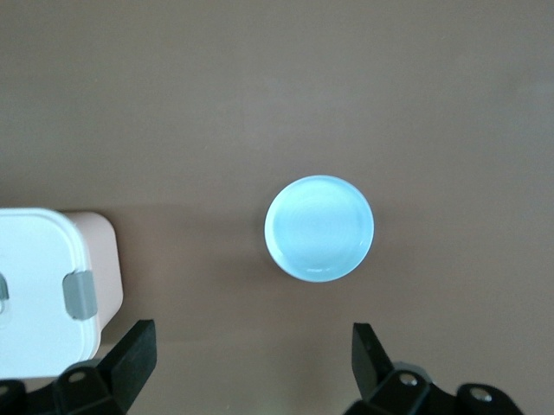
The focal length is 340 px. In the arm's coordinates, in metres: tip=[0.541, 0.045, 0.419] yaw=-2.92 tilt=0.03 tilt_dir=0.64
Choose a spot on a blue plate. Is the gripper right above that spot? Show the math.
Blue plate: pixel (320, 218)
Where the gripper would land: (277, 212)
Error right in the picture ≈ 0.074 m
Error up in the picture ≈ -0.012 m
Picture right, in the arm's axes = (cos(yaw), sin(yaw)) = (cos(-2.92), sin(-2.92)) = (-0.976, -0.220)
Picture up, in the arm's axes = (-sin(yaw), cos(yaw)) = (0.220, -0.976)
Move = error right × picture right + error up × picture up = 0.074 × (-0.976, -0.220) + (-0.012) × (0.220, -0.976) = (-0.075, -0.005) m
Goal = tip + move = (0.541, 0.045) + (-0.075, -0.005) = (0.466, 0.040) m
Length of the move = √((-0.075)² + (-0.005)²) = 0.075 m
Lined up (within 0.02 m)? 0.075 ≥ 0.02, so no
